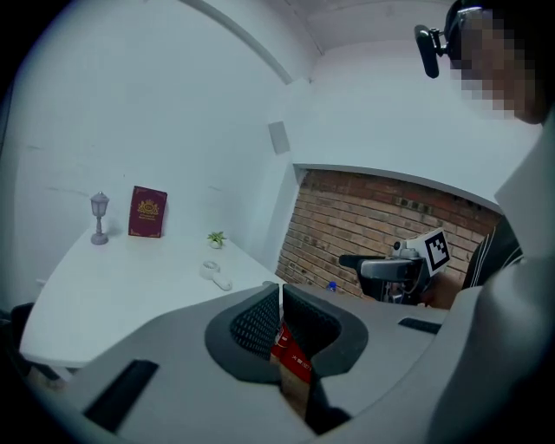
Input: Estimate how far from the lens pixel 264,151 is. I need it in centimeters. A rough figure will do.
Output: 89
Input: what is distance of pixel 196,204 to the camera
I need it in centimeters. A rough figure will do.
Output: 65
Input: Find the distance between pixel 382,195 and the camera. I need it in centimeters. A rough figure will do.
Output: 66
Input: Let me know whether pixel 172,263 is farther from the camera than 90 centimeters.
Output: no
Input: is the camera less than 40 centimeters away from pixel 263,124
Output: no
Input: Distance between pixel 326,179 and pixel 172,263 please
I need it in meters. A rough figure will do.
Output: 1.01
